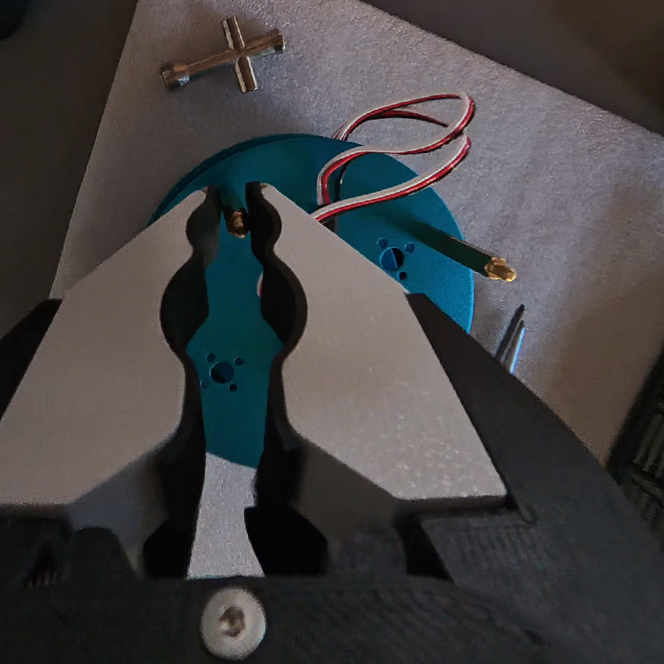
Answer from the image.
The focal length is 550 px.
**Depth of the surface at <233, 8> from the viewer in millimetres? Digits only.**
180

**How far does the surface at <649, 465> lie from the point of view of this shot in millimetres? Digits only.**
311

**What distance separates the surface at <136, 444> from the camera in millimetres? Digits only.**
71

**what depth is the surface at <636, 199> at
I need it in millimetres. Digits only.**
267

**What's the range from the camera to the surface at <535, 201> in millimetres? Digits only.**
251

